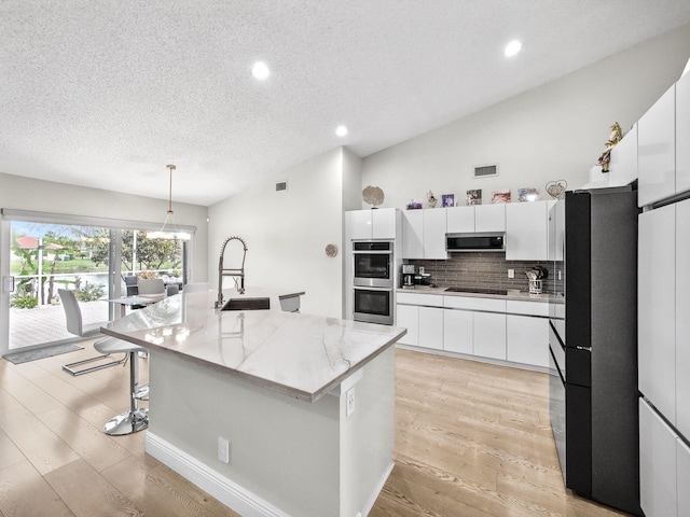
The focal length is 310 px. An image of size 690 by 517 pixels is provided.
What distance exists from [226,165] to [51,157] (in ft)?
6.67

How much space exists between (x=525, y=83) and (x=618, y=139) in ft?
6.50

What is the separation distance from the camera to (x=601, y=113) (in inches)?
149

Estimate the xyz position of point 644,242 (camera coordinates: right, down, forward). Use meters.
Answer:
(1.42, -0.07, 1.49)

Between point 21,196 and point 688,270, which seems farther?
point 21,196

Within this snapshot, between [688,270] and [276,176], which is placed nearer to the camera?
[688,270]

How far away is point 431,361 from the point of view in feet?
13.0

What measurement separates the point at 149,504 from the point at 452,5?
403 cm

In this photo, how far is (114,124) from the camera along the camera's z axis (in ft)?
11.1

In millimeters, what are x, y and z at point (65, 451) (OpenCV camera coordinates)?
(-1897, 1312, 2129)

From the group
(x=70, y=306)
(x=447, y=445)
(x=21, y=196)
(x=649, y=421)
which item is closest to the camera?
(x=649, y=421)

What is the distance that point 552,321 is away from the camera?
7.78 ft

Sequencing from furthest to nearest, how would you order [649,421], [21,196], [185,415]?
[21,196] > [185,415] > [649,421]

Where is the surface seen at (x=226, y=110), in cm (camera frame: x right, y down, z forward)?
(-133, -167, 354)

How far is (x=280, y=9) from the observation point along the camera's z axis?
2.44m

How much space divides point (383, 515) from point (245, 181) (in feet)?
16.9

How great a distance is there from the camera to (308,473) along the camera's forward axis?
4.52 ft

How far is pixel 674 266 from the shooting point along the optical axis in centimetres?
123

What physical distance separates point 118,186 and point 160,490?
4768 mm

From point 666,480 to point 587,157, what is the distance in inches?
148

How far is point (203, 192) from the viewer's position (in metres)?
5.71

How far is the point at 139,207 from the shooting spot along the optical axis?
17.9 feet

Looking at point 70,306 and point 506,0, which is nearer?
point 506,0
